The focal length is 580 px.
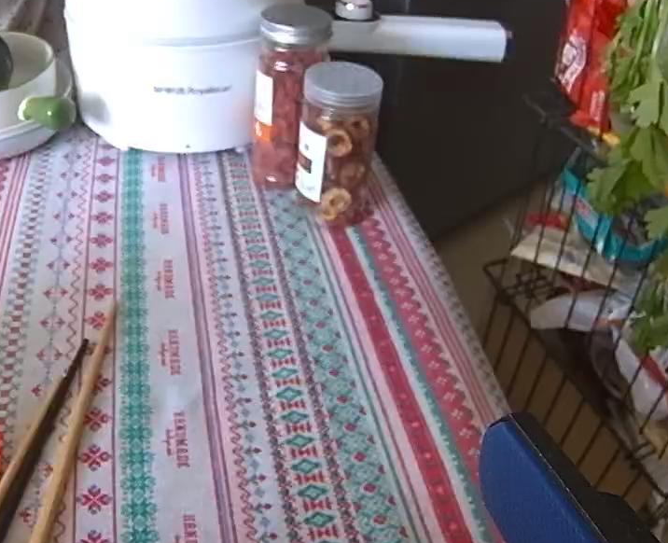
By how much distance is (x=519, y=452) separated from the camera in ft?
0.330

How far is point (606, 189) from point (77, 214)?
0.398 m

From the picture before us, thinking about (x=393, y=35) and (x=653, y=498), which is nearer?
(x=653, y=498)

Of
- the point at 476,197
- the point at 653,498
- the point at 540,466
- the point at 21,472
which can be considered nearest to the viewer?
the point at 540,466

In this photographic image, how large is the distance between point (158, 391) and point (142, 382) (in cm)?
1.2

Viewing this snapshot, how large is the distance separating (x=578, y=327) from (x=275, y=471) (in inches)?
13.53

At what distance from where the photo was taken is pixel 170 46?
0.529 metres

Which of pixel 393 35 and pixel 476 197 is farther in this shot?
pixel 476 197

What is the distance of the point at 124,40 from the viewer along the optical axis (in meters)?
0.528

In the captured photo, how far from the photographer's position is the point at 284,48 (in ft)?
1.703

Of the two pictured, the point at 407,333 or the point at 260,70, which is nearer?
the point at 407,333

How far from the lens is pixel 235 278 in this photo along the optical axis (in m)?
0.502

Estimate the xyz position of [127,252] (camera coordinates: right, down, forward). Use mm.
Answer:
(-155, -14, 507)

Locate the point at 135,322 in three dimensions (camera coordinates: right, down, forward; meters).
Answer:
(-0.133, 0.035, 0.454)

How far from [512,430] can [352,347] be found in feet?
1.172

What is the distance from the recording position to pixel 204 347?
445mm

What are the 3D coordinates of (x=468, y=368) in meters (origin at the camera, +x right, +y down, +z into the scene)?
(0.090, 0.065, 0.452)

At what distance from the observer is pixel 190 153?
0.620 m

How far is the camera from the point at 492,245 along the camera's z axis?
3.502 ft

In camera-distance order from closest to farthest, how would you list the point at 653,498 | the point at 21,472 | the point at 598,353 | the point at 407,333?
1. the point at 21,472
2. the point at 407,333
3. the point at 653,498
4. the point at 598,353

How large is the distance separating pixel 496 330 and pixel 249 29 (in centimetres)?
39.2

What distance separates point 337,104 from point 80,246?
0.728 feet

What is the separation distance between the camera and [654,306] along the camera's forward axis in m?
0.417
